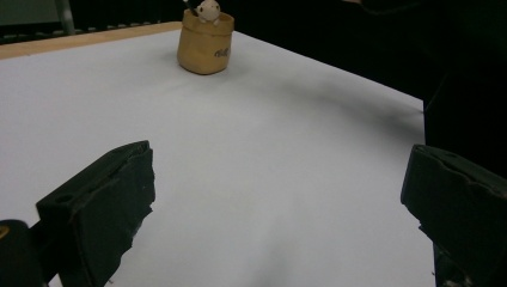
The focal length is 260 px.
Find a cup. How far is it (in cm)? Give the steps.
Pixel: (205, 42)
Endpoints: (200, 74), (207, 22)
Apparent size = √((207 - 200)² + (74 - 22)²) = 52 px
Real size ≈ 7.3 cm
Distance = focal length · real size / apparent size = 260 · 7.3 / 52 = 36.5 cm
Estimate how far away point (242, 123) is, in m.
0.309
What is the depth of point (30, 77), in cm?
29.6
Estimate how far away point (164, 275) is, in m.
0.158
